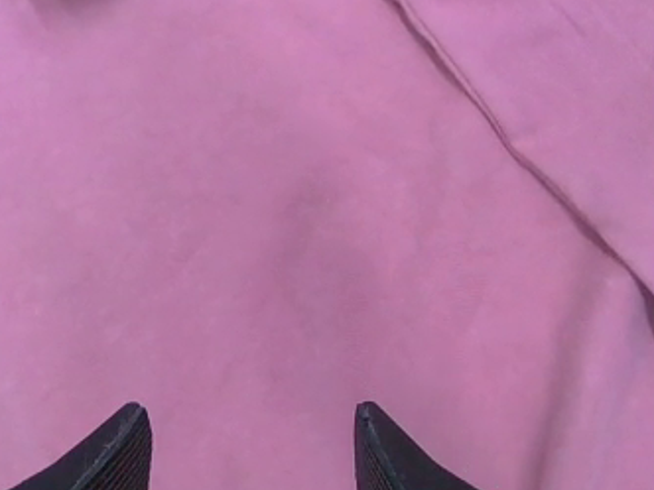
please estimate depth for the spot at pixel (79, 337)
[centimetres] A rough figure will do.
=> 25 centimetres
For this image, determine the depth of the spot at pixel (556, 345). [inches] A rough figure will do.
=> 9 inches
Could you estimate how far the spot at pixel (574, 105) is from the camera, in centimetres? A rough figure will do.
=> 24 centimetres
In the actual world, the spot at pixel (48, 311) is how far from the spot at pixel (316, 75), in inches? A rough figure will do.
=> 5 inches
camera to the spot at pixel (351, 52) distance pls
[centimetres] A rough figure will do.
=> 25 centimetres
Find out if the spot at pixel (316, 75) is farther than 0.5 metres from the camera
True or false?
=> false
